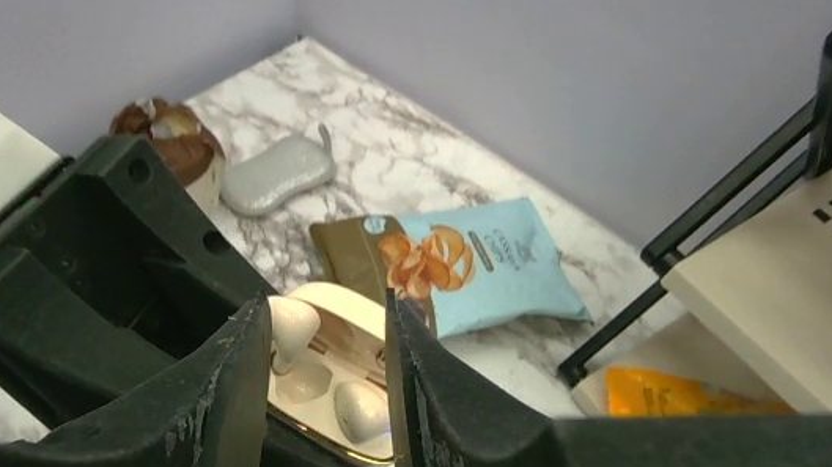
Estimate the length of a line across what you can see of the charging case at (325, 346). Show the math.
Real span ~ 4.8 cm
Endpoints: (322, 284), (332, 449)
Span in the image = sqrt((332 - 322)**2 + (449 - 284)**2) = 165 px
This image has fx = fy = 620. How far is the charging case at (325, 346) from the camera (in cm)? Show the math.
Depth = focal length * real span / span in the image = 620 * 4.8 / 165 = 18.0 cm
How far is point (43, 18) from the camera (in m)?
0.70
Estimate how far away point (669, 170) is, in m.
0.69
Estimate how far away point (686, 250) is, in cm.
58.7
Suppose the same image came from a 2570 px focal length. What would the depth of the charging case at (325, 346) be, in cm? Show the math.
Depth = focal length * real span / span in the image = 2570 * 4.8 / 165 = 74.8 cm
